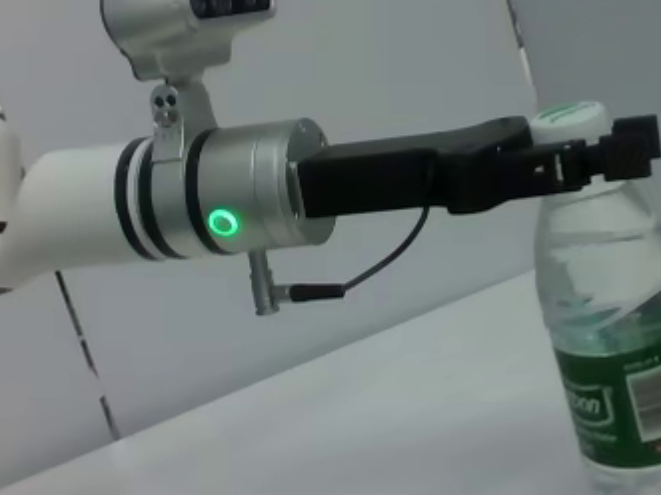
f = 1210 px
(1) Could you estimate how far the surface at x=244, y=116 is from the camera?
(1) 92 cm
(2) 14 cm
(3) 27 cm
(4) 50 cm
Solution: (1) 92 cm
(2) What depth does the camera see the surface at x=404, y=92 at?
(1) 96 cm
(2) 61 cm
Solution: (1) 96 cm
(3) What's the z-distance of the surface at x=584, y=364 from the camera?
(1) 8 cm
(2) 52 cm
(3) 28 cm
(4) 15 cm
Solution: (2) 52 cm
(4) At what distance from the camera does the surface at x=70, y=330 appear?
(1) 46 cm
(2) 23 cm
(3) 91 cm
(4) 12 cm
Solution: (3) 91 cm
